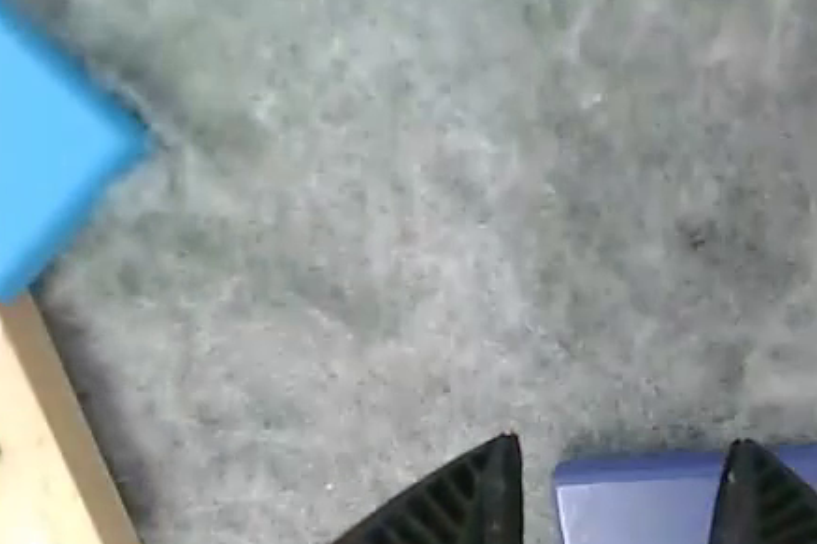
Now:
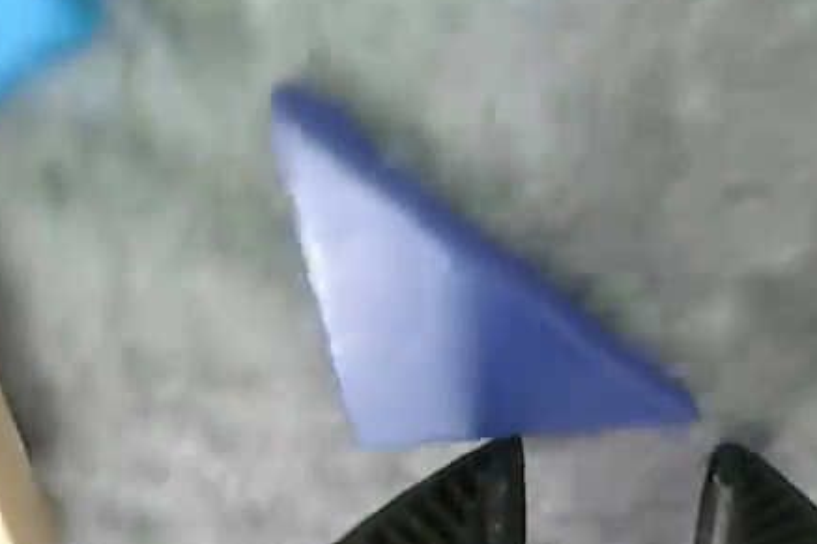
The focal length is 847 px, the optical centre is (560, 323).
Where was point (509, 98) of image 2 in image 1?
[450, 134]
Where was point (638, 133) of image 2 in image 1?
[553, 137]
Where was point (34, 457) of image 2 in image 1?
[137, 525]
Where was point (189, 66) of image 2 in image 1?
[215, 166]
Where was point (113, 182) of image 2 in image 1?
[172, 270]
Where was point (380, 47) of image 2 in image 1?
[349, 119]
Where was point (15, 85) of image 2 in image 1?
[92, 197]
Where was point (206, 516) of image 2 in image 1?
out of view
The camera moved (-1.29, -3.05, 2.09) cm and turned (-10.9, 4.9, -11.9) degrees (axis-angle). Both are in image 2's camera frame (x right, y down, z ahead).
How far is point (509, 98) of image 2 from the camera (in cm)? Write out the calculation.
Same point in image 1: (450, 134)
Lens distortion: small
With the camera's turn undone = (450, 134) rotated by (10.9, -4.9, 11.9) degrees = (428, -76)
Parallax in y = -76 - 98 = -174 px
Pixels from centre = -76 - 323 = -399 px
Depth = (focal length × move down - pixels from centre × move ahead) / parallax = (847 × (-3.05) - (-399) × 2.09) / (-174) = (-2583.35 - (-833.91)) / (-174) = -1749.44 / (-174) = 10.1 cm
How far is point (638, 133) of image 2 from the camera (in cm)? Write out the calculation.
Same point in image 1: (553, 137)
Lens distortion: small
With the camera's turn undone = (553, 137) rotated by (10.9, -4.9, 11.9) degrees = (537, -46)
Parallax in y = -46 - 133 = -179 px
Pixels from centre = -46 - 323 = -369 px
Depth = (focal length × move down - pixels from centre × move ahead) / parallax = (847 × (-3.05) - (-369) × 2.09) / (-179) = (-2583.35 - (-771.21)) / (-179) = -1812.14 / (-179) = 10.1 cm
